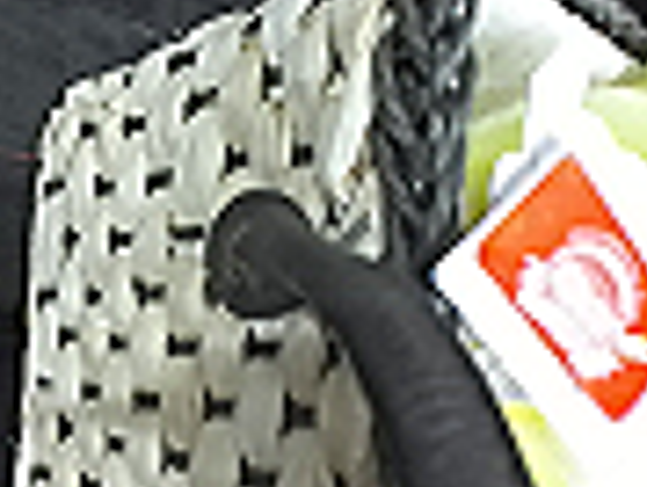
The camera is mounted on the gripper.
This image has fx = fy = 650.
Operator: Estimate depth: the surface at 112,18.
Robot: 853 mm
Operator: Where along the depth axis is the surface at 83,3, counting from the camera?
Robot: 826 mm
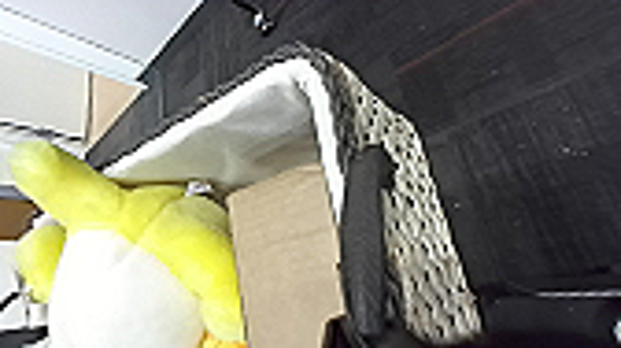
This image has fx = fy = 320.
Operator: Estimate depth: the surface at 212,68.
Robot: 1749 mm
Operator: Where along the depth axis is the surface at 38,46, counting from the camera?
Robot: 1829 mm
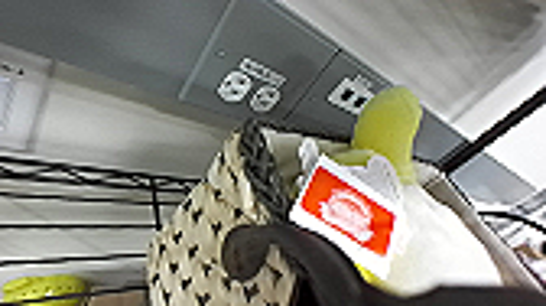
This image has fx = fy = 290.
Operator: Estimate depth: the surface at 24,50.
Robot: 234 mm
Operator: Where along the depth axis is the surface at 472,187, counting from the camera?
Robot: 781 mm
